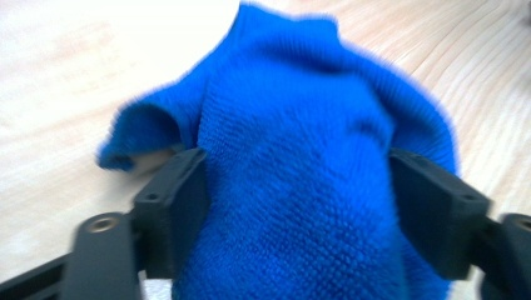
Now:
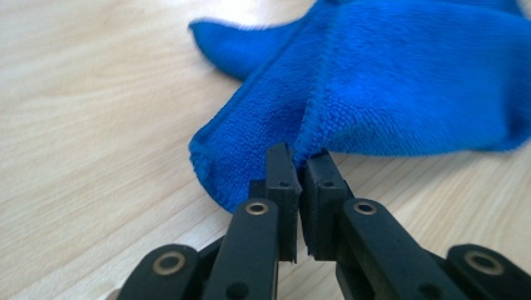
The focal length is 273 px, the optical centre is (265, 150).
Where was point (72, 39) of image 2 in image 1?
out of view
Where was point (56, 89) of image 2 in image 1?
out of view
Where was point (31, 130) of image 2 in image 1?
out of view
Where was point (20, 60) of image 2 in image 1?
out of view
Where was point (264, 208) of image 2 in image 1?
on the gripper
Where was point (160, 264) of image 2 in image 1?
on the gripper
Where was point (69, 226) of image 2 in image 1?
out of view
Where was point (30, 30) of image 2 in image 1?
out of view
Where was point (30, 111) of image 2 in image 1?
out of view
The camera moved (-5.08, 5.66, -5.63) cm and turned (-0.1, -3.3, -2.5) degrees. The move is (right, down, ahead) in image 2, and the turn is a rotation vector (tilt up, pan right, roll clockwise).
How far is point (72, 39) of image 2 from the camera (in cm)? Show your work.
Match in image 1: out of view, so can't triangulate
Estimated depth ~ 19.2 cm
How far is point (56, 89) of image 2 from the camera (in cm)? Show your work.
Match in image 1: out of view, so can't triangulate
Estimated depth ~ 16.8 cm
